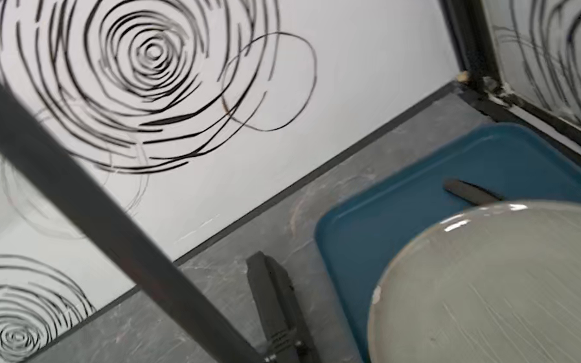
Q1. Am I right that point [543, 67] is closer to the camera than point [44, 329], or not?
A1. Yep

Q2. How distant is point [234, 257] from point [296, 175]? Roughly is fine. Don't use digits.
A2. Fourteen centimetres

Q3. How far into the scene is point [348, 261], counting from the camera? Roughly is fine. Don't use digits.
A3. Forty-seven centimetres

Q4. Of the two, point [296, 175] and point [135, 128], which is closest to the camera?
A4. Point [135, 128]

